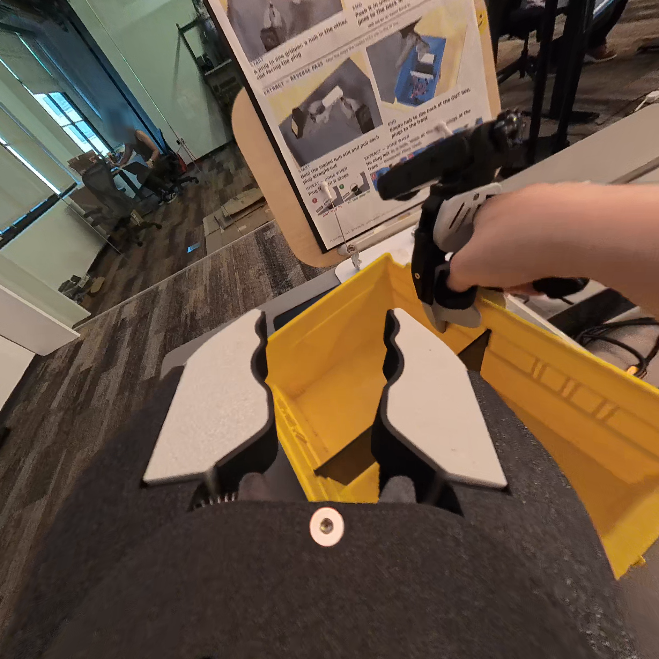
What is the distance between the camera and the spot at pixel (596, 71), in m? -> 2.277m
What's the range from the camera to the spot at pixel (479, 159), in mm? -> 192mm
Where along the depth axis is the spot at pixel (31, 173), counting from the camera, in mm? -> 3774mm
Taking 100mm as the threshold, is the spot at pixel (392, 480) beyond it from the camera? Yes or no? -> no
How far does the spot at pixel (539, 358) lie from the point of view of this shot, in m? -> 0.226m
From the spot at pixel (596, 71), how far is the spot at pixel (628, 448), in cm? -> 359.7cm
